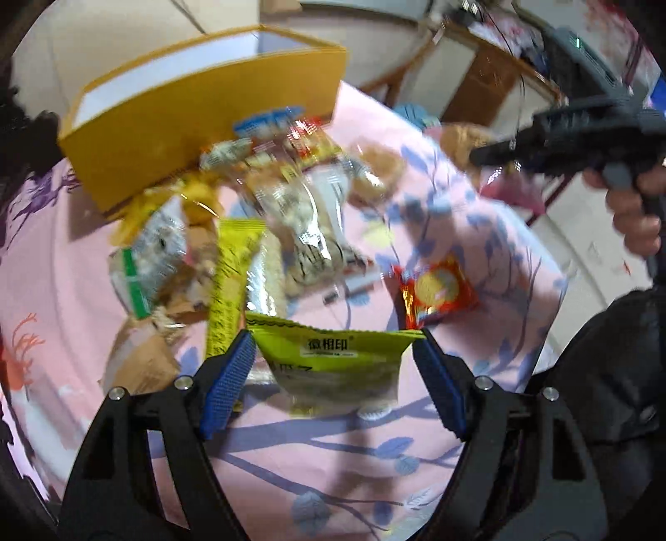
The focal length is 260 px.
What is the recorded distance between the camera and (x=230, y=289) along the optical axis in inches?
6.07

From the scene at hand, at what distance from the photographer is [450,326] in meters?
0.202

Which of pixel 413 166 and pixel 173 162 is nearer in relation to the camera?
pixel 173 162

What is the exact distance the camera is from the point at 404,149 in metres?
0.320

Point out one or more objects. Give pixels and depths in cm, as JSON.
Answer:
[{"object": "pink floral tablecloth", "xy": [315, 450], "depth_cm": 14.1}, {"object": "open yellow box", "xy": [199, 125], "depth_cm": 19.9}, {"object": "red biscuit packet", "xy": [438, 291], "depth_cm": 19.7}, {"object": "green seed packet", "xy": [333, 366], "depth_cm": 11.4}]

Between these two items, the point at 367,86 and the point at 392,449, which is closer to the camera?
the point at 392,449

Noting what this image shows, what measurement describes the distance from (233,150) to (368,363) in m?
0.218

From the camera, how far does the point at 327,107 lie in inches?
11.53

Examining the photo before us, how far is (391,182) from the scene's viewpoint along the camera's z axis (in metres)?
0.239

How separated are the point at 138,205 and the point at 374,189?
21.7 cm

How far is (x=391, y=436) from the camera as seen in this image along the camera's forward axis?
15.1 cm

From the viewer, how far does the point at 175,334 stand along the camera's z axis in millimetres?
152

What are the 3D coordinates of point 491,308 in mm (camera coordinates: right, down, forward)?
(159, 44, 217)

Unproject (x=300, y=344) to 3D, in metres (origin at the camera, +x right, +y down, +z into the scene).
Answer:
(-0.014, 0.034, 0.106)

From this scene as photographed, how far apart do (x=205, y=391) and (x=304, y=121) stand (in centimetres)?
30.9

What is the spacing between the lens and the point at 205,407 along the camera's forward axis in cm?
6.4

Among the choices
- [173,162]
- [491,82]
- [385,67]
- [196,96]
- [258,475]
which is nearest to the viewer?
[258,475]

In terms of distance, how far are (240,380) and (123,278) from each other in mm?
140
